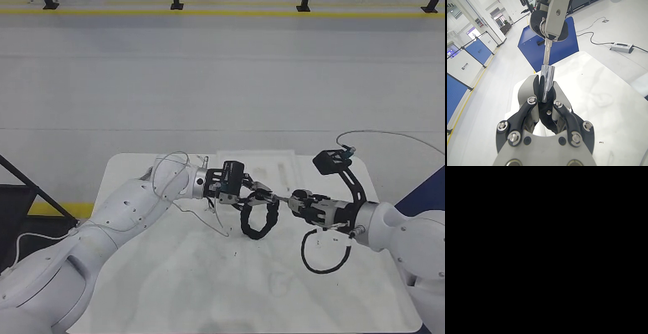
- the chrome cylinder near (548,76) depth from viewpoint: 0.108 m
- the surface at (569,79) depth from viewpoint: 0.470 m
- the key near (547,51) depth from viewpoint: 0.117 m
